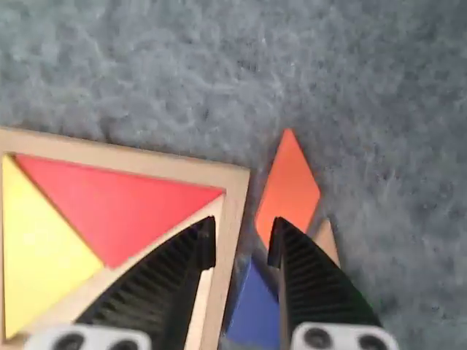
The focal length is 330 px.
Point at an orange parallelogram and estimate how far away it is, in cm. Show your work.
Location: (290, 182)
Edges: (265, 184), (318, 201)
Apparent span = sqrt((318 - 265)**2 + (201 - 184)**2) = 56 px
Physical span ~ 2.8 cm
Depth = focal length * physical span / apparent span = 330 * 2.8 / 56 = 16.5 cm
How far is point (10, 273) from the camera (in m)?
0.169
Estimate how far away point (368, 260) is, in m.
0.177
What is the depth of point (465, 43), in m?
0.151
